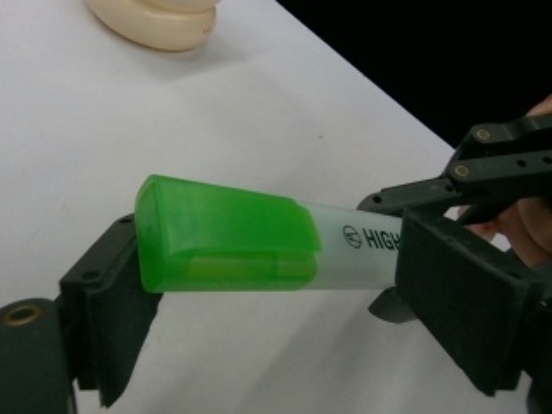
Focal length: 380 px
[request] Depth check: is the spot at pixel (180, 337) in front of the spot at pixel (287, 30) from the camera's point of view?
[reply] yep
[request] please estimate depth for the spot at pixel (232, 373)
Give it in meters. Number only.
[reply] 0.169
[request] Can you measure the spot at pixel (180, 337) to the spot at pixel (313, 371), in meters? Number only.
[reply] 0.070
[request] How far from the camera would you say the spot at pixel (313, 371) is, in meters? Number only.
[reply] 0.189
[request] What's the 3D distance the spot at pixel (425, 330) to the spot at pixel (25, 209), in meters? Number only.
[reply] 0.238
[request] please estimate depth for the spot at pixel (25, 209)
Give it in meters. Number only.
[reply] 0.167
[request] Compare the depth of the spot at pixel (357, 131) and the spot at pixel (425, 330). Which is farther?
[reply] spot at pixel (357, 131)
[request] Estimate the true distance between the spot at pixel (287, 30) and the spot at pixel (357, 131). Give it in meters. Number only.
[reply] 0.158
